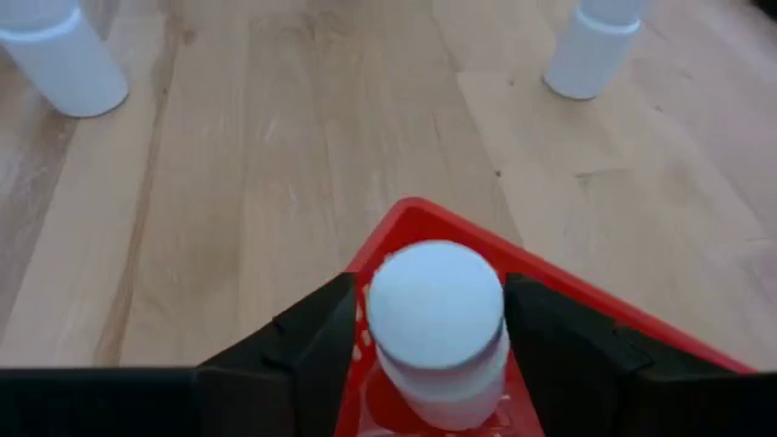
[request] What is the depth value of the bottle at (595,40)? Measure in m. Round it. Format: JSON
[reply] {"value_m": 0.23}
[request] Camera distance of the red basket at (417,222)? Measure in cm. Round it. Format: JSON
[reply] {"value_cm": 14}
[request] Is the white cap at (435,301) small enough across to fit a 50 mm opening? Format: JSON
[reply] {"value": true}
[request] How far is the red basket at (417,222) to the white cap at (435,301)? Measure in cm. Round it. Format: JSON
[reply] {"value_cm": 4}
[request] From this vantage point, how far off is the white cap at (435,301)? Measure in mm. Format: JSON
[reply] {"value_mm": 102}
